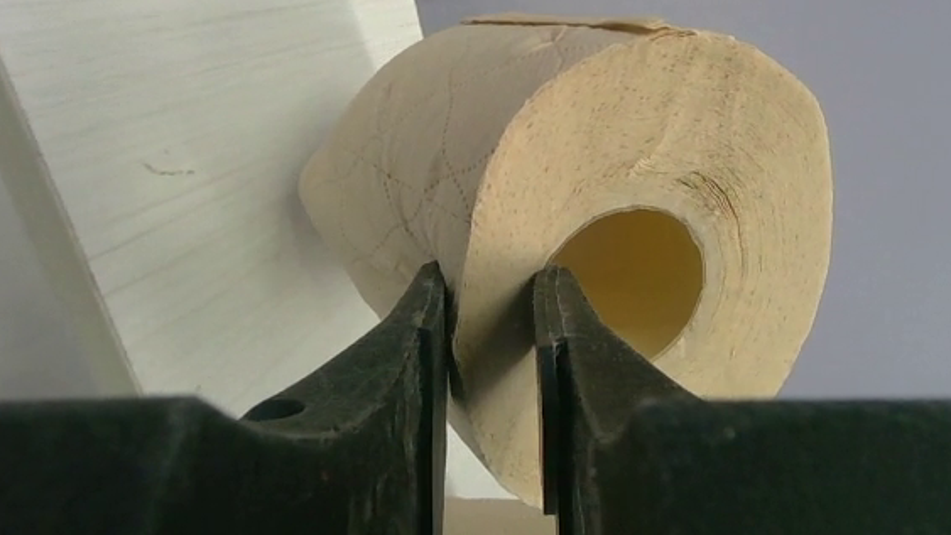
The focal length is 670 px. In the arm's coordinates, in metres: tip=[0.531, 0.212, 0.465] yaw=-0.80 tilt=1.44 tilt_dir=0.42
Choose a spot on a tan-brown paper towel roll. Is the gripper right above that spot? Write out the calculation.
Tan-brown paper towel roll: pixel (647, 156)
Going straight down, the gripper lands at: (174, 300)
Gap right in the image ≈ -0.007 m (as if seen from straight overhead; perspective puts the point's pixel right of the landing spot)
Gap up in the image ≈ 0.020 m
Image right, in the arm's axes = (cos(yaw), sin(yaw)) = (cos(-0.80), sin(-0.80)) = (0.697, -0.717)
Image up, in the arm's axes = (-sin(yaw), cos(yaw)) = (0.717, 0.697)
Move = gap right × image right + gap up × image up = -0.007 × (0.697, -0.717) + 0.020 × (0.717, 0.697) = (0.009, 0.019) m
Goal = tip + move = (0.531, 0.212) + (0.009, 0.019) = (0.540, 0.231) m
Distance to move = √(0.009² + 0.019²) = 0.021 m
Lined up (within 0.02 m)? 0.021 ≥ 0.02, so no
